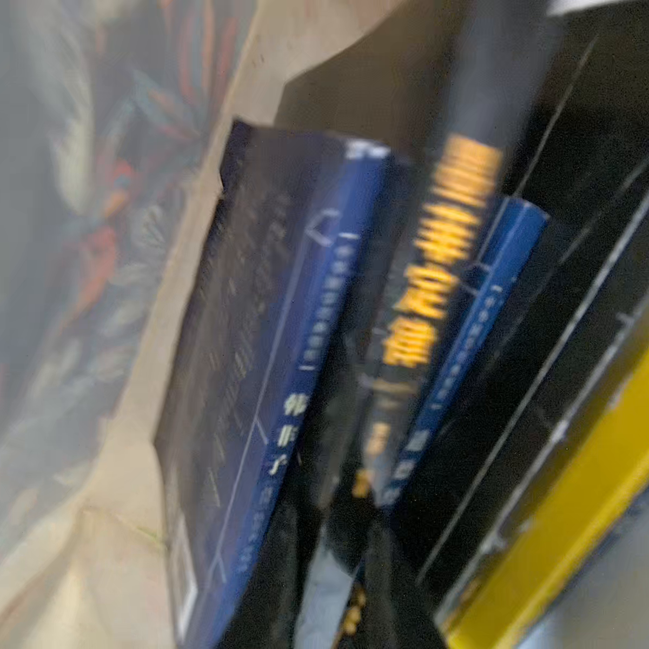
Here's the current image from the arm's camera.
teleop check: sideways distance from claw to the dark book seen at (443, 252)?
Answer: Right by 1.9 cm.
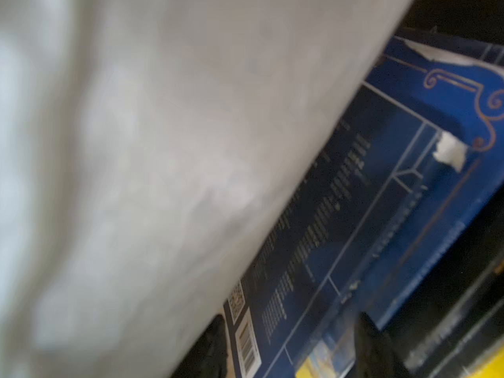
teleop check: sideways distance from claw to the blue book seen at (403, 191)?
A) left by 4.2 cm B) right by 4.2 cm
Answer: B) right by 4.2 cm
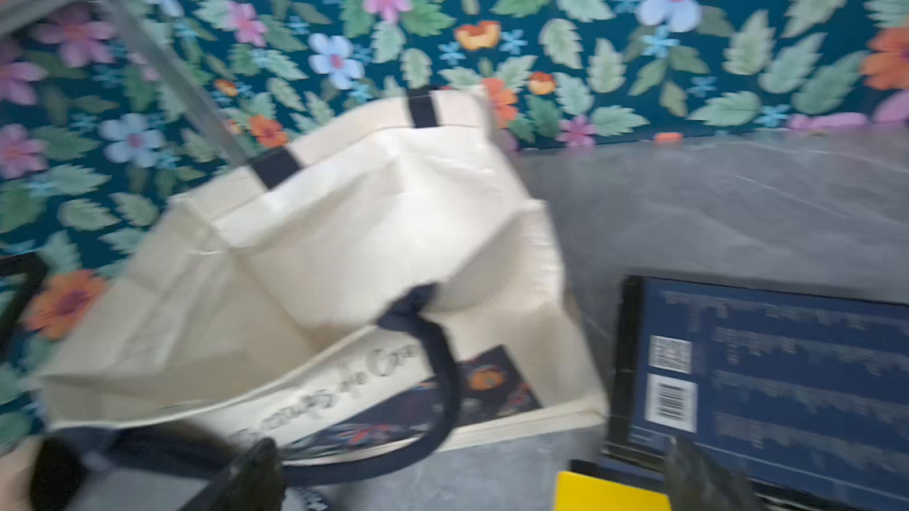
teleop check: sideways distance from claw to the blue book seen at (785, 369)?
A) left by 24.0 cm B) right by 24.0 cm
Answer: B) right by 24.0 cm
